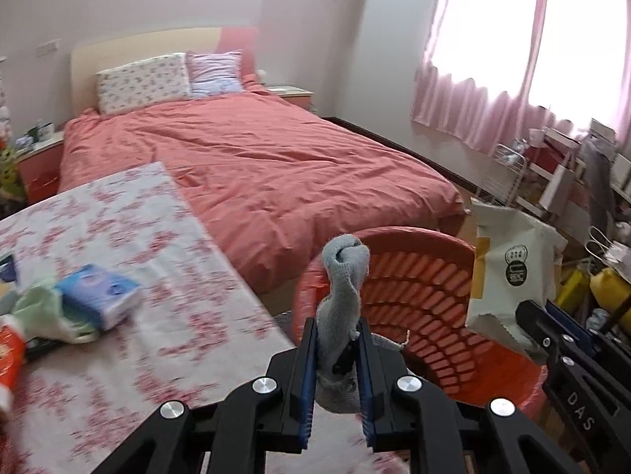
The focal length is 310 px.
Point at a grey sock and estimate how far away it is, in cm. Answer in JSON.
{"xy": [342, 285], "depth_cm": 10.4}
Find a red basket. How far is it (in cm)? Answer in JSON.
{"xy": [418, 295], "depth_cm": 43.3}
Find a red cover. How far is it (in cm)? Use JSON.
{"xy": [251, 162], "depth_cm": 105.4}
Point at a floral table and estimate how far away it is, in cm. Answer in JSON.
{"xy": [143, 364], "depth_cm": 17.9}
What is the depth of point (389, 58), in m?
2.426
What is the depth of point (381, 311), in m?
0.452
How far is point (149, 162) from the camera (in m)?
0.969
